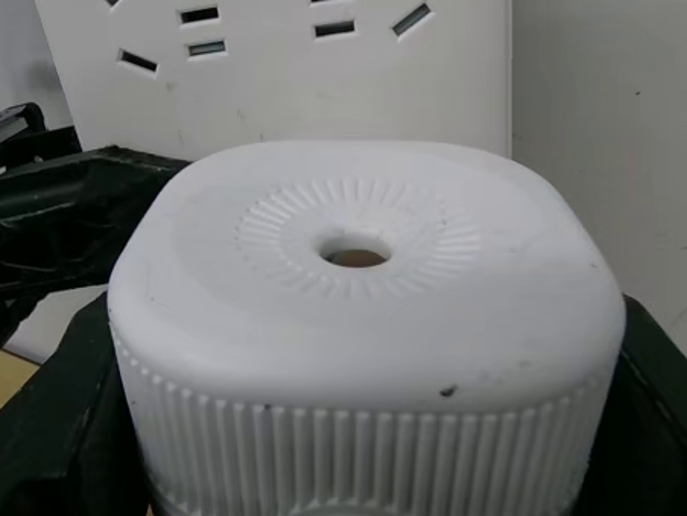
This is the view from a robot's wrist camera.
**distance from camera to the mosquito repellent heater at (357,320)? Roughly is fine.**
60 millimetres.

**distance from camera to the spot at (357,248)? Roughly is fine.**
77 millimetres.

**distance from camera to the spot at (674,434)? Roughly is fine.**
66 millimetres.

